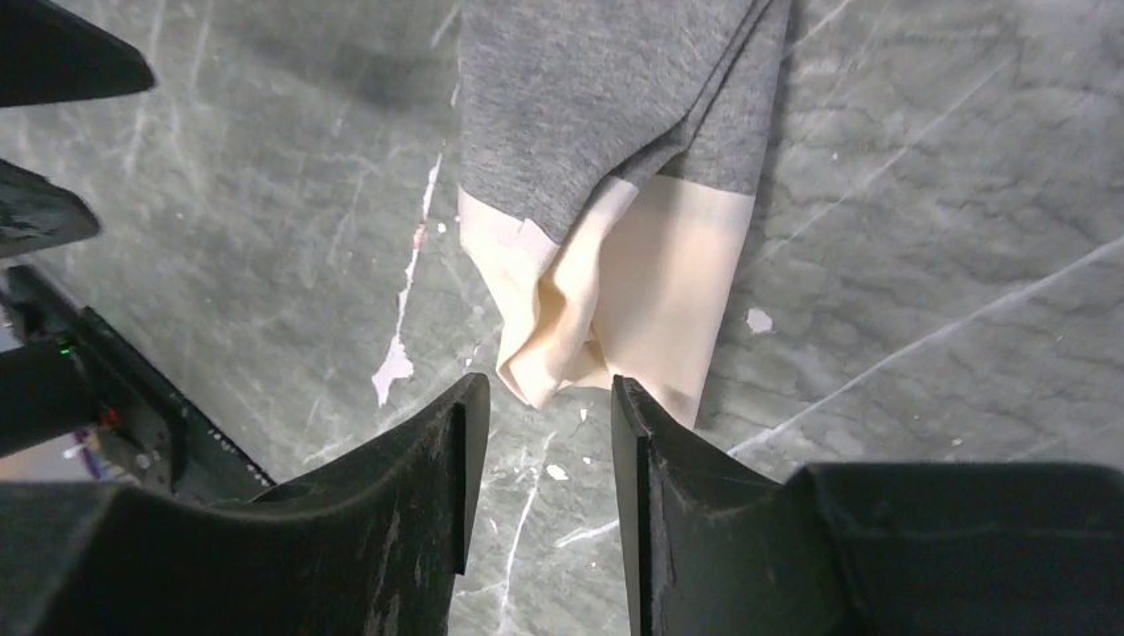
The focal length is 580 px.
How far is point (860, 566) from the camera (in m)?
0.032
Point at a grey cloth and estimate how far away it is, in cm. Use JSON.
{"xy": [618, 86], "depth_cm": 14.9}
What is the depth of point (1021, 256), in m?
0.124
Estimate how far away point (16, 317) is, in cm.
40.3
